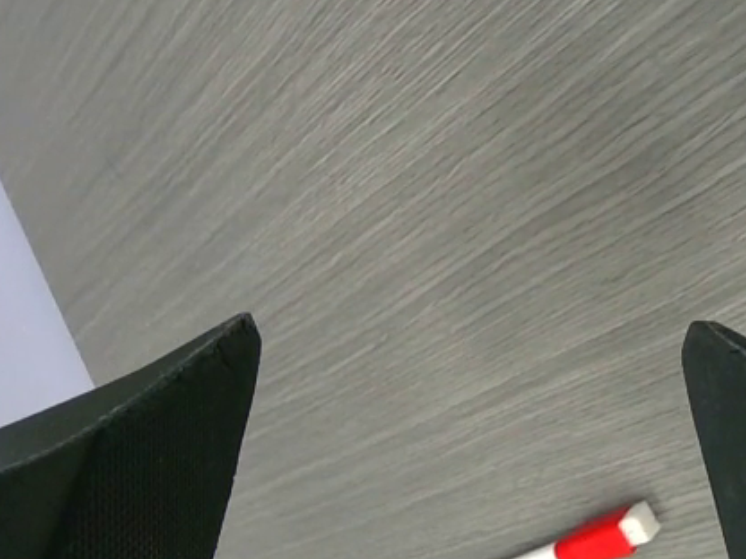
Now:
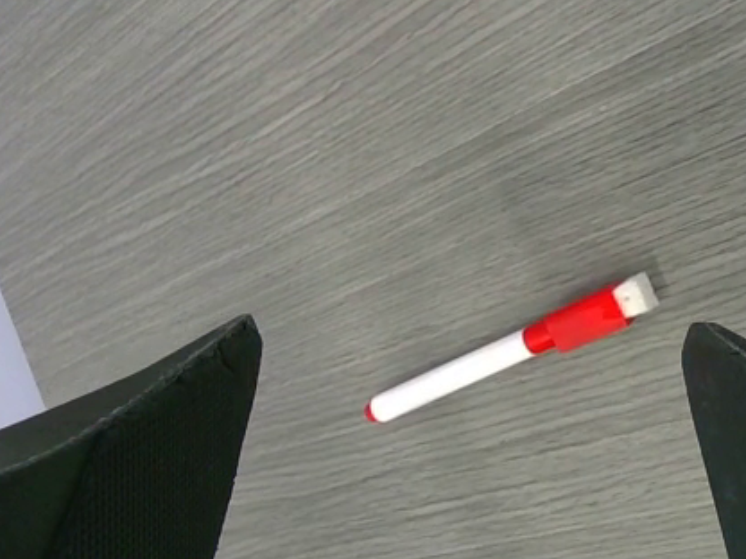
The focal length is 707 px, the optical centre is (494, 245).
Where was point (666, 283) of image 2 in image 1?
[664, 509]
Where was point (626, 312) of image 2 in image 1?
[631, 542]
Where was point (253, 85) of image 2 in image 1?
[319, 333]
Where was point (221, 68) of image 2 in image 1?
[292, 318]
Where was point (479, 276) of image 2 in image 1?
[516, 494]
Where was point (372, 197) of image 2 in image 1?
[423, 427]
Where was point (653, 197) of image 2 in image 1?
[645, 440]
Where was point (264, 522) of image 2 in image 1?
out of view
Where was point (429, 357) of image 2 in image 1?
[485, 555]
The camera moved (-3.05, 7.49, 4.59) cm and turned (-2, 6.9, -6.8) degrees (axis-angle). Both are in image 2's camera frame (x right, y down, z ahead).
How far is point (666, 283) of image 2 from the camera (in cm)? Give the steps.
Same point in image 1: (664, 509)
Lens distortion: small
Without the rotation = (664, 509) rotated by (2, -6.9, 6.8) degrees = (545, 489)
Disparity in y = 489 − 283 = 206 px
Pixels from centre = 489 − 245 = 244 px
Depth = (focal length × move down − pixels from centre × move ahead) ÷ disparity = (707 × 7.49 − 244 × 4.59) ÷ 206 = (5295.43 − 1119.96) ÷ 206 = 4175.47 ÷ 206 = 20.3 cm
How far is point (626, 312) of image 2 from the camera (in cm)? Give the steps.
Same point in image 1: (631, 542)
Lens distortion: small
Without the rotation = (631, 542) rotated by (2, -6.9, 6.8) degrees = (510, 519)
Disparity in y = 519 − 312 = 207 px
Pixels from centre = 519 − 245 = 274 px
Depth = (focal length × move down − pixels from centre × move ahead) ÷ disparity = (707 × 7.49 − 274 × 4.59) ÷ 207 = (5295.43 − 1257.66) ÷ 207 = 4037.77 ÷ 207 = 19.5 cm
